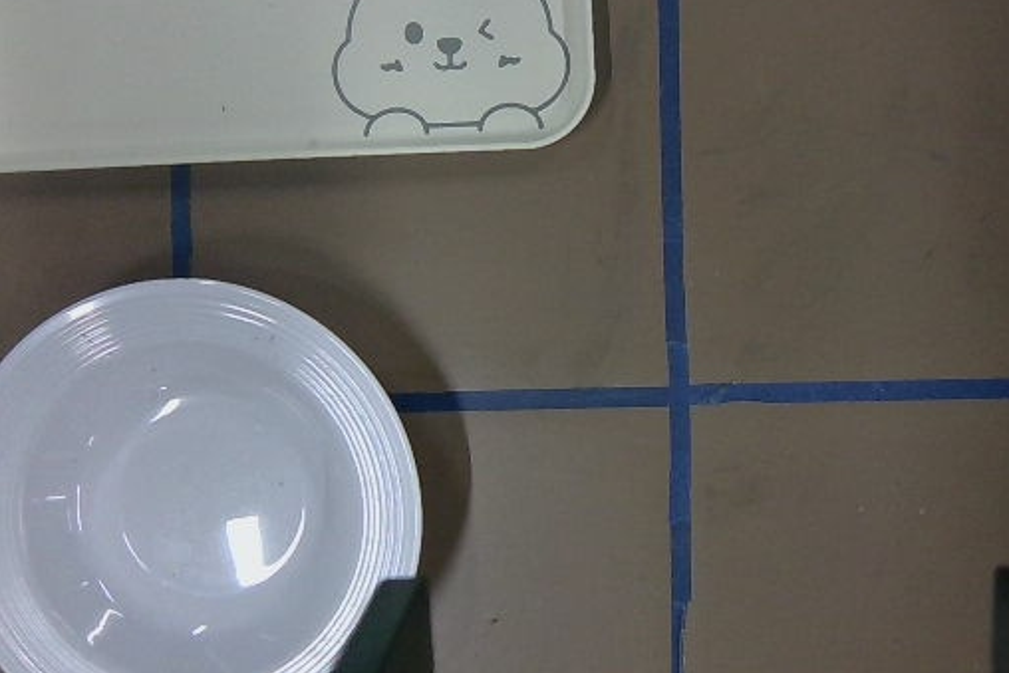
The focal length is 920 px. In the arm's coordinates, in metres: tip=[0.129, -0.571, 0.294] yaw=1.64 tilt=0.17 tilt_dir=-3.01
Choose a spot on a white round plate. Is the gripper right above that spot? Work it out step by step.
White round plate: at (211, 497)
Where the gripper would land: (673, 412)
Offset right in the image ≈ -0.227 m
Offset up in the image ≈ -0.036 m
Image right, in the arm's axes = (cos(yaw), sin(yaw)) = (cos(1.64), sin(1.64)) = (-0.069, 0.998)
Image up, in the arm's axes = (-sin(yaw), cos(yaw)) = (-0.998, -0.069)
Move = offset right * image right + offset up * image up = -0.227 * (-0.069, 0.998) + (-0.036) * (-0.998, -0.069) = (0.052, -0.224) m
New position = tip + move = (0.129, -0.571) + (0.052, -0.224) = (0.181, -0.795) m
Length of the move = sqrt(0.052^2 + (-0.224)^2) = 0.230 m
Lined up (within 0.02 m)? 0.230 >= 0.02, so no
